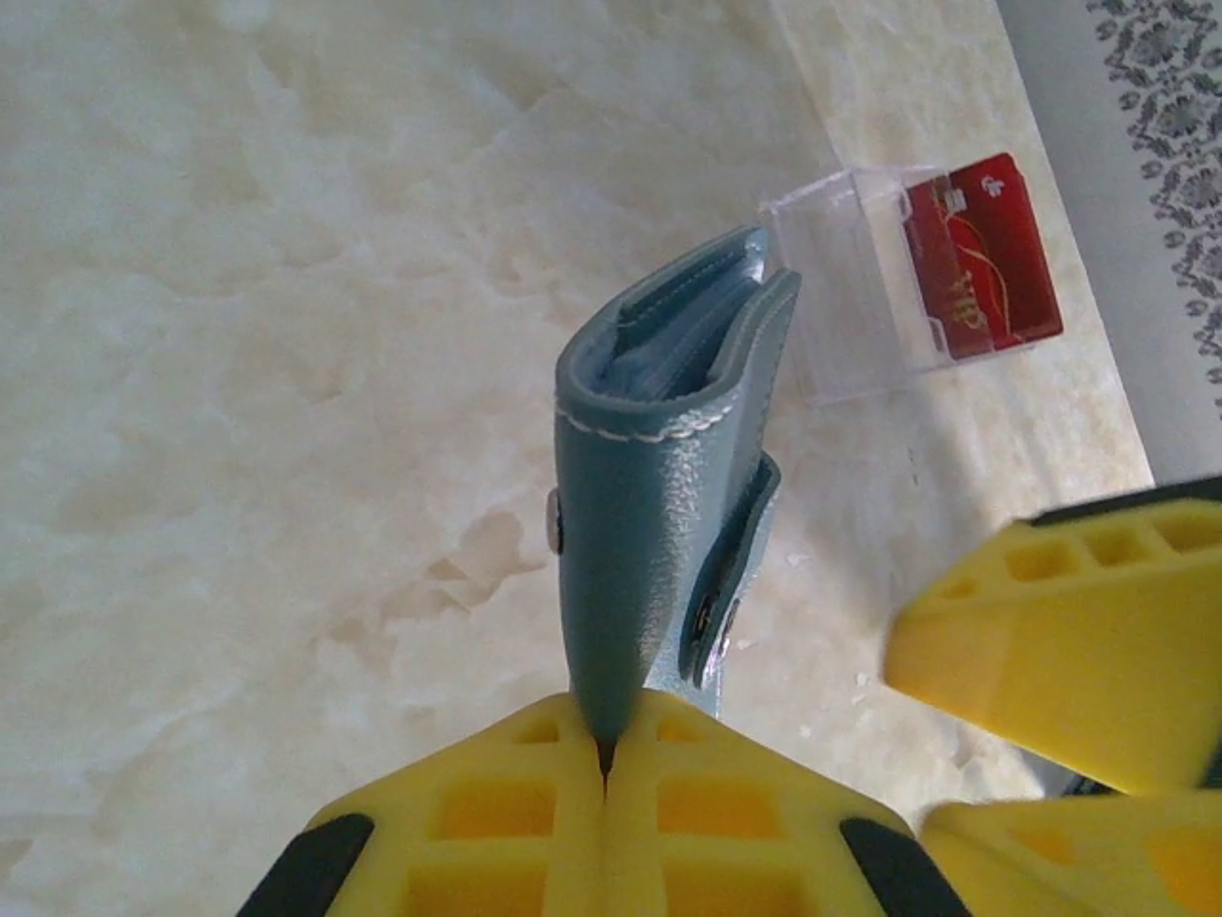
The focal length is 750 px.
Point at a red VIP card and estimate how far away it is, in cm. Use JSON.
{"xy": [974, 234], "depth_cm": 38.3}
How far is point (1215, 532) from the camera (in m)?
0.122
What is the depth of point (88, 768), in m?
0.193
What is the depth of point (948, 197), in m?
0.388
